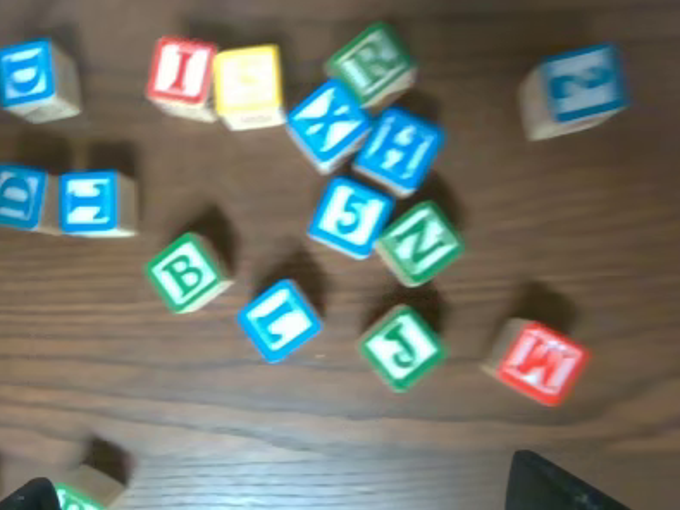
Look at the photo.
How much is the width of the blue block at column 281, row 324?
A: 0.016 metres B: 0.032 metres C: 0.008 metres
B
Wider than 0.02 metres? I mean the yellow block at column 247, row 68.
A: Yes B: No
A
If you stretched a string from the blue block at column 281, row 324 straight to the yellow block at column 247, row 68, how long would it be?
A: 0.124 metres B: 0.073 metres
A
